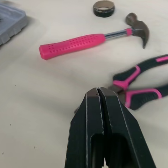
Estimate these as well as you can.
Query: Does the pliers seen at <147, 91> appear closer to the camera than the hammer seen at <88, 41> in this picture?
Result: yes
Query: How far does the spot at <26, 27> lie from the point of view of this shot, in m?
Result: 0.240 m.
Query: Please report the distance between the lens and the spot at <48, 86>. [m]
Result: Somewhere near 0.174 m.
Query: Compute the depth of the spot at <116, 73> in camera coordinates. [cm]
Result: It's 18.2 cm away.
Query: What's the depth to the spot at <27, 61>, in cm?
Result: Its depth is about 19.7 cm.
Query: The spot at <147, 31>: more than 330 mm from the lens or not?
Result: no
